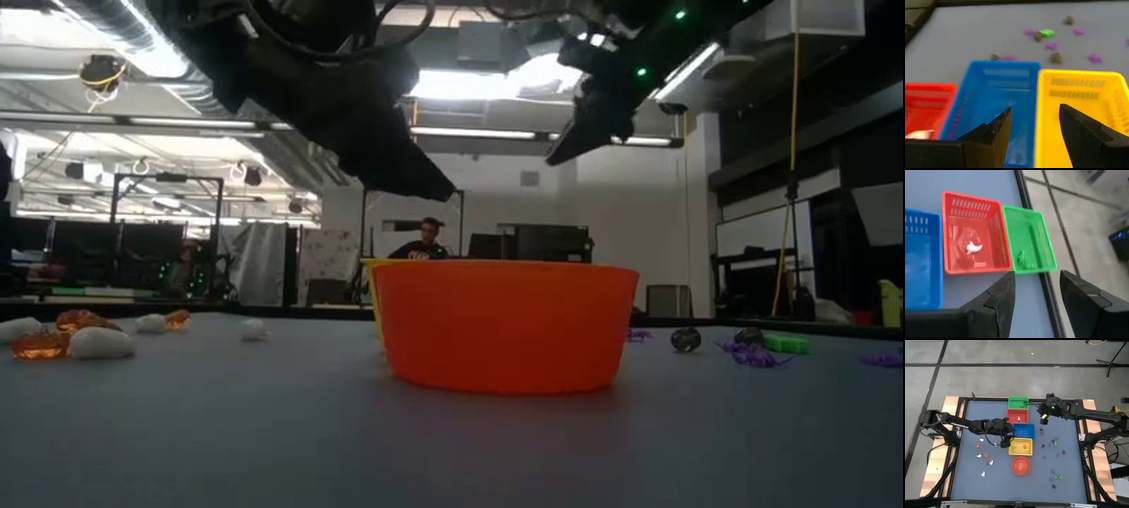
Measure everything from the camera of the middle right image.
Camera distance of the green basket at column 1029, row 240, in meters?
Roughly 0.403m.
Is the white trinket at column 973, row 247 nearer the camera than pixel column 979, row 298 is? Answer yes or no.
no
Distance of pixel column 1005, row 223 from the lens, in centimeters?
Estimated at 31.4cm.
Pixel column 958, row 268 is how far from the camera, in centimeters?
It's 28.8cm away.
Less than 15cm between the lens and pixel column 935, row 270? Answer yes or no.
no
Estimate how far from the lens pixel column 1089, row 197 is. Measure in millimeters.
Estimated at 2670mm.
